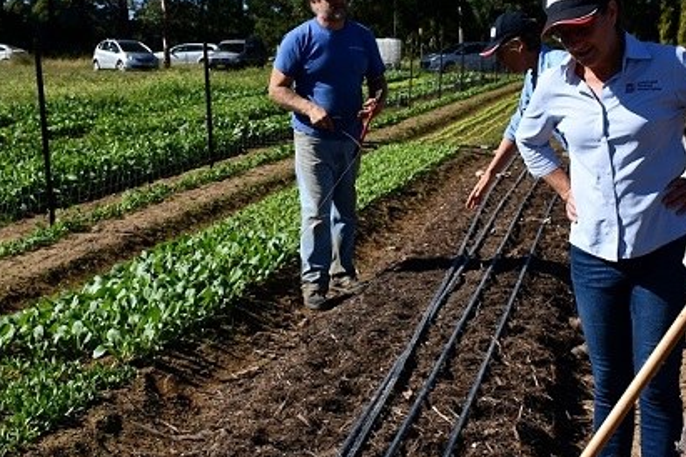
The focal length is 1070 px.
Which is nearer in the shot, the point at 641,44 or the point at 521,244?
the point at 641,44

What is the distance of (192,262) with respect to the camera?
7488 millimetres

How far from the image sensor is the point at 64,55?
4533 centimetres

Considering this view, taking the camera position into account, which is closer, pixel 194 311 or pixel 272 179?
pixel 194 311

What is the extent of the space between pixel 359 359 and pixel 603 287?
2190 millimetres

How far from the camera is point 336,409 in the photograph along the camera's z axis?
201 inches

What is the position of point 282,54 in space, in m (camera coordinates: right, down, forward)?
(-0.39, -1.13, 6.95)

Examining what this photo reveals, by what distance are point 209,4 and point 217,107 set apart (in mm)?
35317

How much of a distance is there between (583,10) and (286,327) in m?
3.99

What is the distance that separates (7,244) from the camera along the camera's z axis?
9072mm

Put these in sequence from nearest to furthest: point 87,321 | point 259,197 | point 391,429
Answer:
point 391,429 < point 87,321 < point 259,197

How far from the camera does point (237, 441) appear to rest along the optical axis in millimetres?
4722

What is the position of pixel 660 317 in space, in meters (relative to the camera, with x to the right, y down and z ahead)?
(1.07, 0.30, 3.57)

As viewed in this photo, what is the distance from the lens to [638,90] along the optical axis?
3573 millimetres

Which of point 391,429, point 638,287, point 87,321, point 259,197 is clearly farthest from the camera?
point 259,197

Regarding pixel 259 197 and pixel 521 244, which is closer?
pixel 521 244

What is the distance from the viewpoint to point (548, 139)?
3984 mm

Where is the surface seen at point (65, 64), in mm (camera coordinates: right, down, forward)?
(-10225, -6064, 39582)

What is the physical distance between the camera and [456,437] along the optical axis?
4553mm

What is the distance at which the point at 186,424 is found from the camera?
18.0 feet

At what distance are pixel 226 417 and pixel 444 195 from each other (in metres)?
6.95

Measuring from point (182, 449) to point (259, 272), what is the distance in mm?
2497

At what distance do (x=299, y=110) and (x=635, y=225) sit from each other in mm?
3547
